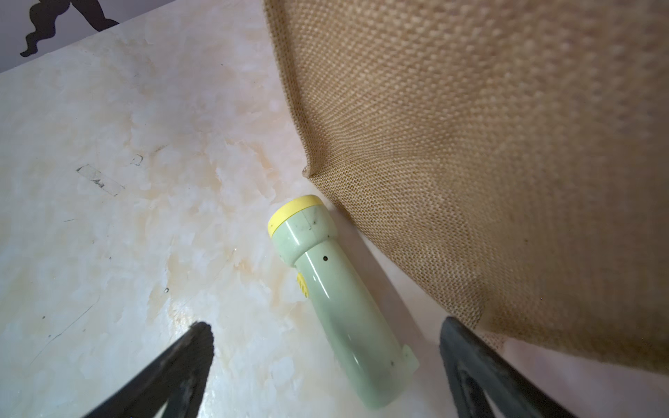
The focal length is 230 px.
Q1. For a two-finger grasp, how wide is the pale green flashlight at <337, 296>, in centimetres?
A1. 3.4 cm

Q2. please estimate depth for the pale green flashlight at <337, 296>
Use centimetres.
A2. 14.2 cm

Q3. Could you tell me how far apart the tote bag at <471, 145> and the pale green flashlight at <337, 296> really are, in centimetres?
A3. 10.4 cm

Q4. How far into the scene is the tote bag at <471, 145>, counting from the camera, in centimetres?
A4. 8.2 cm

